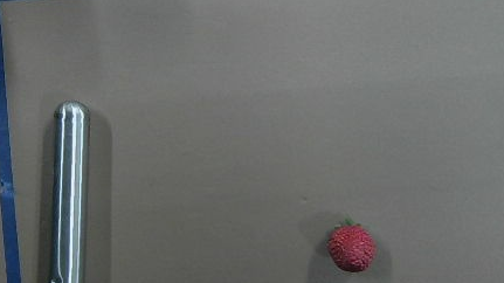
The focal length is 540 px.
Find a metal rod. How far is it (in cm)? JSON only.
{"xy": [71, 116], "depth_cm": 35.9}
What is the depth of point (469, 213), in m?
0.379
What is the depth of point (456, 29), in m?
0.378
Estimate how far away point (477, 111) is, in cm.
37.9
